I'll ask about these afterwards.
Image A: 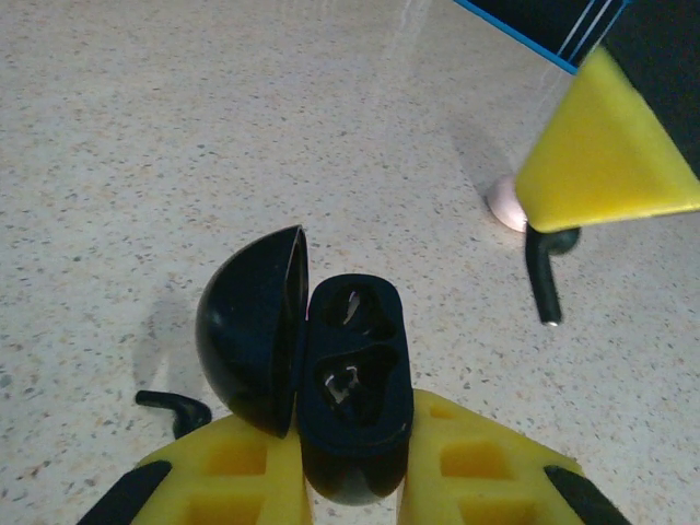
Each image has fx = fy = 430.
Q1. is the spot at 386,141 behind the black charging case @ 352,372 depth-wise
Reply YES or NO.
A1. YES

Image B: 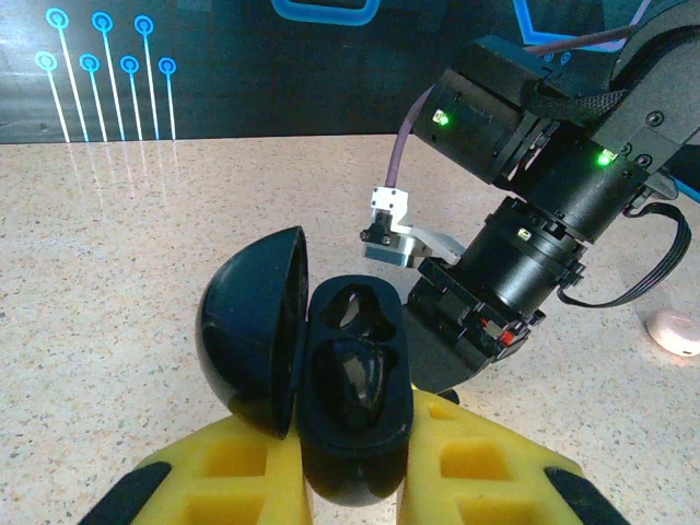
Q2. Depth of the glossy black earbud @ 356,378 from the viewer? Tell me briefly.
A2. Around 2.6 inches.

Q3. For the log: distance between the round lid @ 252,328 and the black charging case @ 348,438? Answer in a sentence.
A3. That's roughly 0.9 inches.

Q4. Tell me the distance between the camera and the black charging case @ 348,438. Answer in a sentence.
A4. Its depth is about 2.6 inches.

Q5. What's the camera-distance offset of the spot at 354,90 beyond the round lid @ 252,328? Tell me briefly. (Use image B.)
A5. 19.8 inches more distance.

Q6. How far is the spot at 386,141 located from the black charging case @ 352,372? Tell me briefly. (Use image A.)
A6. Approximately 11.2 inches.

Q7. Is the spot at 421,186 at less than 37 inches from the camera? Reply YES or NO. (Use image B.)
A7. YES

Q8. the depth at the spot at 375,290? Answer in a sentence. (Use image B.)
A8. The depth is 3.8 inches.

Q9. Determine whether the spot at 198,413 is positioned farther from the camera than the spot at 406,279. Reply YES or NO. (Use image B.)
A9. NO

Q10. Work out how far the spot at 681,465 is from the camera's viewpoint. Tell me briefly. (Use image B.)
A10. 12.2 inches, roughly.

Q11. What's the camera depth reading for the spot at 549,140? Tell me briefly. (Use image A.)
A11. Looks like 3.7 inches.

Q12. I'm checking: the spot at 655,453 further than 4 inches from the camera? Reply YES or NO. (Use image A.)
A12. YES

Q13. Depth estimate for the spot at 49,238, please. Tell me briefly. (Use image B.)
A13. 14.2 inches, roughly.

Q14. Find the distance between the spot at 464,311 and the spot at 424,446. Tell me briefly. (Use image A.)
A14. ~7.5 inches

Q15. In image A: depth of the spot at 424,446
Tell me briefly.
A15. Roughly 2.6 inches from the viewpoint.

